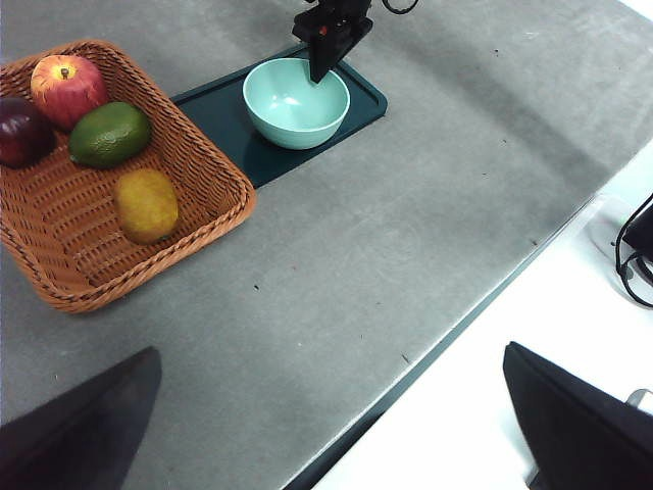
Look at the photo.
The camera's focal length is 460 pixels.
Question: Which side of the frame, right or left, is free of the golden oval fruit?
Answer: right

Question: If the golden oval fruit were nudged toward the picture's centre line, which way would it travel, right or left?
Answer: right

